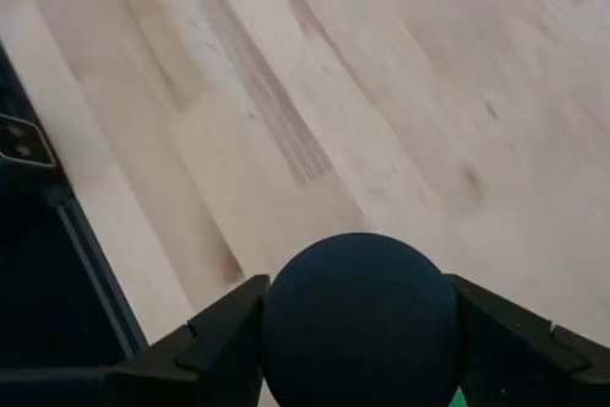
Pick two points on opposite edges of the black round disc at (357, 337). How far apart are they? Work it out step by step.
True size ≈ 4.2 cm
Endpoints: (261, 337), (459, 337)
Size in pixels = 459 − 261 = 198 px
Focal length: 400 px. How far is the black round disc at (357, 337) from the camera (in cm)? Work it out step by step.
Distance from the camera = focal length × true size ÷ size in pixels = 400 × 4.2 ÷ 198 = 8.5 cm
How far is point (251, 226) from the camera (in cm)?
29.5
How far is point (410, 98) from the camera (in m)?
0.277
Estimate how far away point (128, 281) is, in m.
0.312
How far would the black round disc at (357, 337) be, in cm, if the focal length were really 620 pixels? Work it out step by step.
Distance from the camera = focal length × true size ÷ size in pixels = 620 × 4.2 ÷ 198 = 13.2 cm
